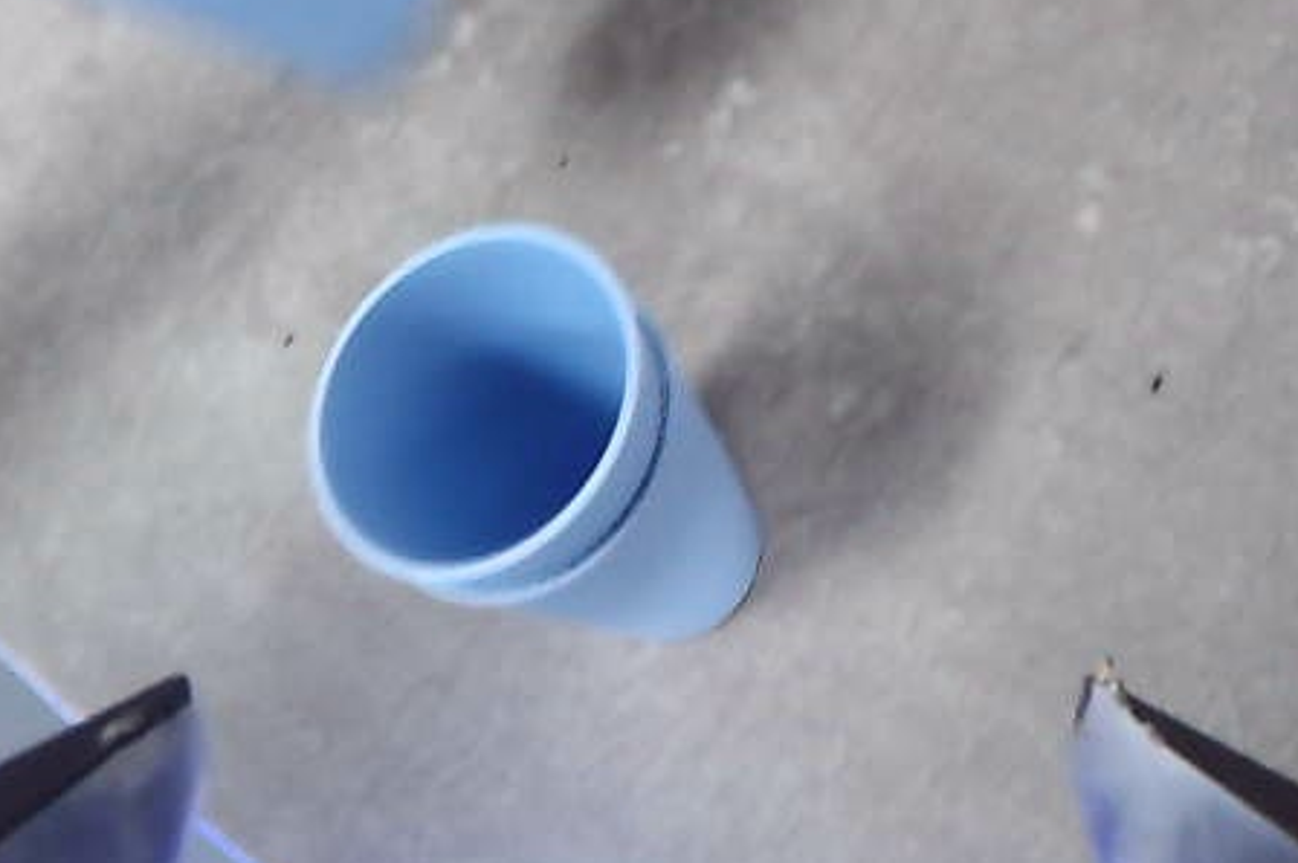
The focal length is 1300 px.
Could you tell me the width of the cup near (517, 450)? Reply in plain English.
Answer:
Side to side, the width of the cup near (517, 450) is about 0.10 m.
